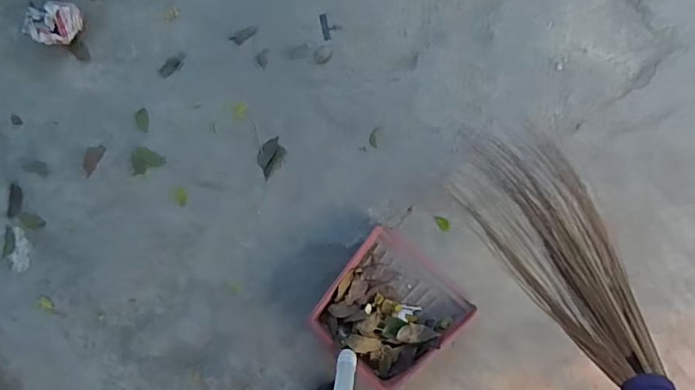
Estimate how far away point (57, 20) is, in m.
1.088
